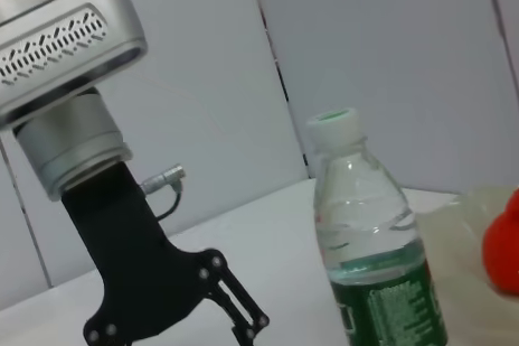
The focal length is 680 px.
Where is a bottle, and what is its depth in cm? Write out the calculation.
Position in the image: (378, 302)
Opposite edges: (326, 270), (423, 243)
Apparent size = √((423 - 326)² + (270 - 243)²) = 101 px
Real size ≈ 5.9 cm
Depth = focal length · real size / apparent size = 680 · 5.9 / 101 = 39.7 cm
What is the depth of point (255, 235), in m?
0.818
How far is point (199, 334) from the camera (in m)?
0.597
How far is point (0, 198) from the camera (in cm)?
85.1
